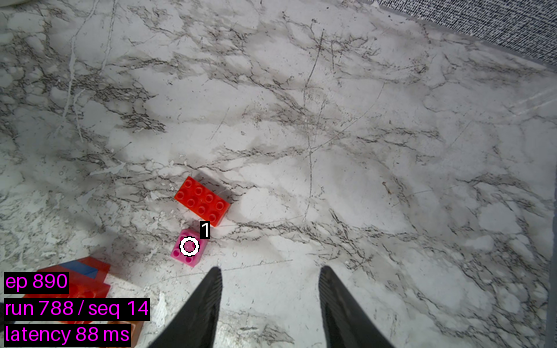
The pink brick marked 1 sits 9.3 inches from the camera.
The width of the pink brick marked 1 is 1.4 inches.
